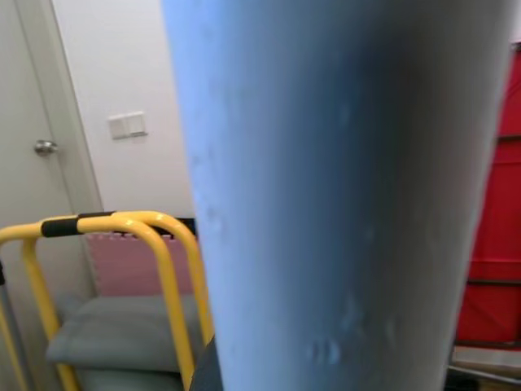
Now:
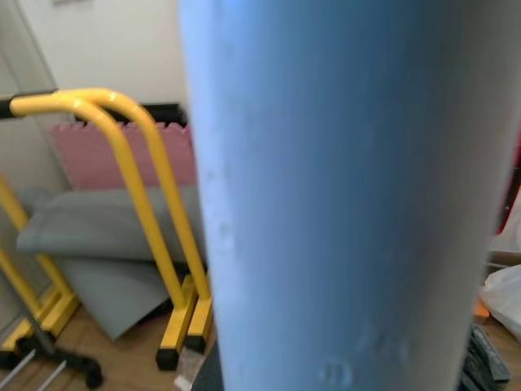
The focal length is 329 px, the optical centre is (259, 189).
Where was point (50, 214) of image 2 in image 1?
[81, 321]
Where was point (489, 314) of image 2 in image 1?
out of view
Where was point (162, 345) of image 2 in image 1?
out of view
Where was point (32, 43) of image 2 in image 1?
[87, 166]
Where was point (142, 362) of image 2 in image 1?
out of view
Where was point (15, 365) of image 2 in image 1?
out of view
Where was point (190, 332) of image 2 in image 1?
out of view
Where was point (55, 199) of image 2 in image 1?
[86, 305]
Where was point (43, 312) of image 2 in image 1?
out of view
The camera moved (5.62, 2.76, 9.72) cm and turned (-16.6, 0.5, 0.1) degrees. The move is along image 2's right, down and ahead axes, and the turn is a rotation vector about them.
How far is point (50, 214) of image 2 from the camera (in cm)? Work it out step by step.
Match in image 1: (81, 321)
Lens distortion: small
With the camera's turn undone = (81, 321) rotated by (16.6, -0.5, -0.1) degrees = (90, 220)
Shift in x = 90 - 50 = 40 px
Pixels from centre = 90 - 259 = -169 px
Depth = (focal length * move right - pixels from centre * move ahead) / shift = (329 * 5.62 - (-169) * 9.72) / 40 = (1848.98 - (-1642.68)) / 40 = 3491.66 / 40 = 87.3 cm
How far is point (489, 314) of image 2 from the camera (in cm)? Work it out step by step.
Match in image 1: out of view, so can't triangulate
Depth ~ 83.5 cm
